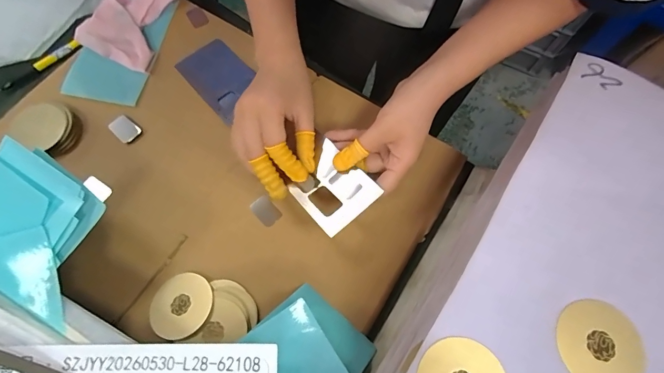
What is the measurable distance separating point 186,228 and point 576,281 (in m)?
0.357

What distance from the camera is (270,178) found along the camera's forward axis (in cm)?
33.8

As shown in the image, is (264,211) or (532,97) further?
(532,97)

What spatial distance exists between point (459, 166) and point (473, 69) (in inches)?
4.37

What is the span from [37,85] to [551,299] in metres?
0.576

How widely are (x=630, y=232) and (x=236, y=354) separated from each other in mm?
318

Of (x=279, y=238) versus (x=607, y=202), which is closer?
(x=607, y=202)

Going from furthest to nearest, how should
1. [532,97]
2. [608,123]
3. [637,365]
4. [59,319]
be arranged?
[532,97] → [608,123] → [59,319] → [637,365]

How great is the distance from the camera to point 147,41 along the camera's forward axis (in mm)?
447

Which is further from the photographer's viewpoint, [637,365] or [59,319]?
[59,319]

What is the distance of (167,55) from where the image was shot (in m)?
0.445

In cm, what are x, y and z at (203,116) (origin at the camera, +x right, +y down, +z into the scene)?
(-15.1, -8.3, 41.7)

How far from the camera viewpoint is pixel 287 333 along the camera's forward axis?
28.6 cm

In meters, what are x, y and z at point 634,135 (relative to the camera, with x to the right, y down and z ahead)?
(0.269, -0.045, 0.313)

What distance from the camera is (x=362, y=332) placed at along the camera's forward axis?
13.40 inches

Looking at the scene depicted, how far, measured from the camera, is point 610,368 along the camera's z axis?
239 mm

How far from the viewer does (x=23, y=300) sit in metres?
0.283

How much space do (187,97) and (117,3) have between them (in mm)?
158

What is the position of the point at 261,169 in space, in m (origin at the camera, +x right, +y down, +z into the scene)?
(-0.067, -0.016, 0.335)

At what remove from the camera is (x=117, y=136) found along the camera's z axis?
398 millimetres

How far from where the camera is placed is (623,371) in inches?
9.38

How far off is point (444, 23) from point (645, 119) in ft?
0.787

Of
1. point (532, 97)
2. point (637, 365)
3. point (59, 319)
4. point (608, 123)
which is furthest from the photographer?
point (532, 97)
